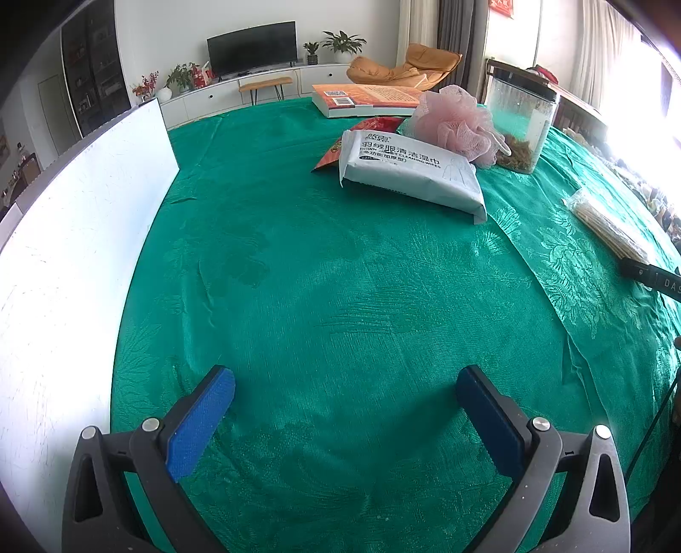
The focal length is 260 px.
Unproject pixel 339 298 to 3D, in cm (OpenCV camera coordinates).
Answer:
(-0.3, 0.4, 13.1)

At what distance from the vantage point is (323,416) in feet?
0.32

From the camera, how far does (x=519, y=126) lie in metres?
0.19

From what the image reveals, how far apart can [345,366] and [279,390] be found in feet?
0.10

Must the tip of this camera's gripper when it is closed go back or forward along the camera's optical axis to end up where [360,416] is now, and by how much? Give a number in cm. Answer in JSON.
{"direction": "back", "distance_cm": 3.3}

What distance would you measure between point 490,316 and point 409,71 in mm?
1905

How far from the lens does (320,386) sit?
0.10m

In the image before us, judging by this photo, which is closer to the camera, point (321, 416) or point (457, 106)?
point (321, 416)

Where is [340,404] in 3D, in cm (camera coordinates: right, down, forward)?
(-0.2, 4.7, 10.0)

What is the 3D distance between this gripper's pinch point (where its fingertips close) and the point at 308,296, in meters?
0.04

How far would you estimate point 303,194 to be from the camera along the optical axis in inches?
7.29

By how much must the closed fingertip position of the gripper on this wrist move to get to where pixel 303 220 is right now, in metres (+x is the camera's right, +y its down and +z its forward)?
(-0.027, -0.081, 0.036)

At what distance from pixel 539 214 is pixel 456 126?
11.0 centimetres

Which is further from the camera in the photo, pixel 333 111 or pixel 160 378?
pixel 333 111

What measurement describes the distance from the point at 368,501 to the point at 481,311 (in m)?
0.11

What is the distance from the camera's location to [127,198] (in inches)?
5.43

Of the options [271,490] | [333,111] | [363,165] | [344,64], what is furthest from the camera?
[344,64]

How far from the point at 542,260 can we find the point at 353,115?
295 millimetres

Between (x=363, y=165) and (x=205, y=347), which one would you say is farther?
(x=363, y=165)

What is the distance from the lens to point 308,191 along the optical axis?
188mm

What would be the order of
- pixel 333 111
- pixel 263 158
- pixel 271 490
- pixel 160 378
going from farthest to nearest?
pixel 333 111 → pixel 263 158 → pixel 160 378 → pixel 271 490

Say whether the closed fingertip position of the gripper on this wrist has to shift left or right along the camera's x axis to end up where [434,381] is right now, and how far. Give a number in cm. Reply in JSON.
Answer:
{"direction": "right", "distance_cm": 4.0}

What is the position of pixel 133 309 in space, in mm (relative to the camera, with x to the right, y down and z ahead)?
(-133, 12, 125)

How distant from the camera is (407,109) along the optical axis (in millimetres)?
305

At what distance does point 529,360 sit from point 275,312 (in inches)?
5.29

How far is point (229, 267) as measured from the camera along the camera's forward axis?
0.469ft

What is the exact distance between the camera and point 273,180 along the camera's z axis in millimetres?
200
